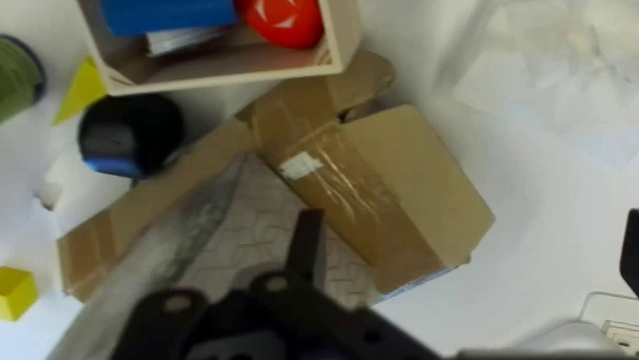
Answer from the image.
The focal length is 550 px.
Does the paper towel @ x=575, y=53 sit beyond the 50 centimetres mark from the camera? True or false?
False.
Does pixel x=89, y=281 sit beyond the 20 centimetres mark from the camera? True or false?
True.
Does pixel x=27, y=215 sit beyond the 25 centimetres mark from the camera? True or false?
True.
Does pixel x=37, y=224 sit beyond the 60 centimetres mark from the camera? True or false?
False.
